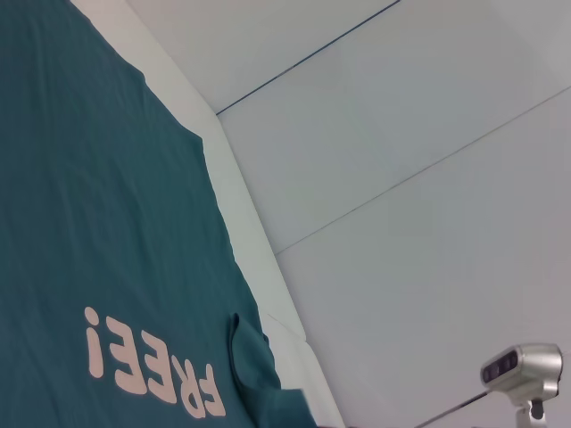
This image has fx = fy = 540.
the spot at [285, 281] depth from viewpoint: 99.5 centimeters
the spot at [287, 122] depth: 113.0 centimeters
the spot at [36, 298] range from camera: 30.6 centimeters
distance camera to the spot at [129, 82]: 68.3 centimeters
the spot at [459, 115] distance to camera: 101.3 centimeters
depth of the spot at [104, 17]: 75.4 centimeters
camera range to the spot at [284, 44]: 111.5 centimeters
range the spot at [459, 115] to the spot at [284, 44]: 37.7 centimeters
